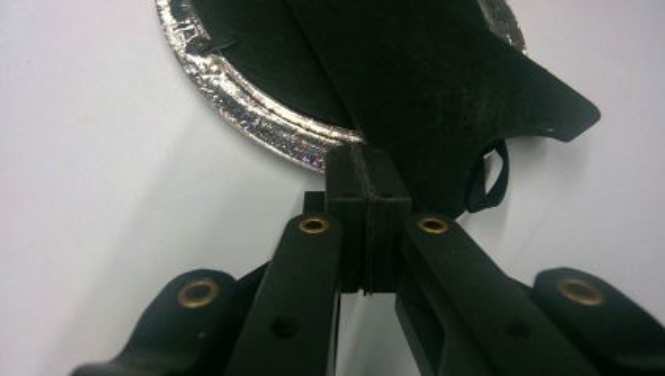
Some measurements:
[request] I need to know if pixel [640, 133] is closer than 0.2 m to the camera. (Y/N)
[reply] Y.
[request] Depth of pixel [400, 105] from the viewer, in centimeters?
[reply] 10.9
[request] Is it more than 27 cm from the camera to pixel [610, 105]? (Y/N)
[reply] N.
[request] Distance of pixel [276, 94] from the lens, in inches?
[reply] 4.4
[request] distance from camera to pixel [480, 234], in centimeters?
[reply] 10.6
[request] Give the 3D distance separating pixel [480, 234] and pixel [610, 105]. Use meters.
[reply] 0.073
